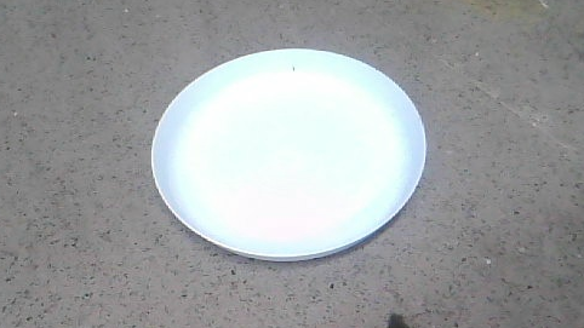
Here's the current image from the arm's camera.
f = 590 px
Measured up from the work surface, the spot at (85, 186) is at 0.0 centimeters.
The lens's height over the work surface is 31.5 centimeters.
